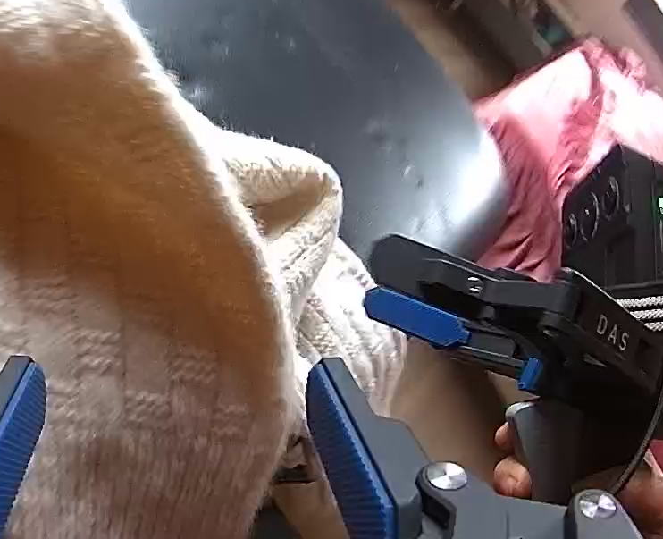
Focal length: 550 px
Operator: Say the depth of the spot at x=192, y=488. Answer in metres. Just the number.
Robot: 0.209
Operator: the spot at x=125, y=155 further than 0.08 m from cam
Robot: yes
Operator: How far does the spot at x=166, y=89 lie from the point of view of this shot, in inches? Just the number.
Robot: 7.1
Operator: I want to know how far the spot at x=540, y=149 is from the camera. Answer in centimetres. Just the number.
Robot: 97.2
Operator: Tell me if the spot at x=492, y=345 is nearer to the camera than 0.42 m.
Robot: yes
